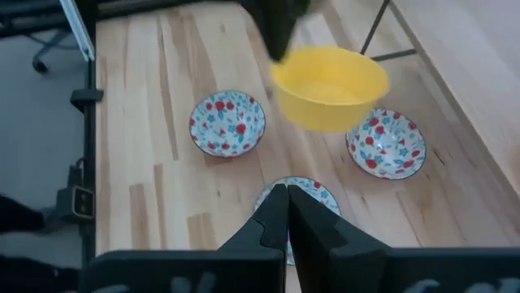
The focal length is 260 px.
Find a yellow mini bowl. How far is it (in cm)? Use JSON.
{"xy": [331, 81], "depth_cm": 31.2}
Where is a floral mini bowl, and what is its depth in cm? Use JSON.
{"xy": [228, 116], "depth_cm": 46.6}
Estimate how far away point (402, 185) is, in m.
0.429
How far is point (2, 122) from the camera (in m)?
1.405
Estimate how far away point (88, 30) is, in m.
0.554
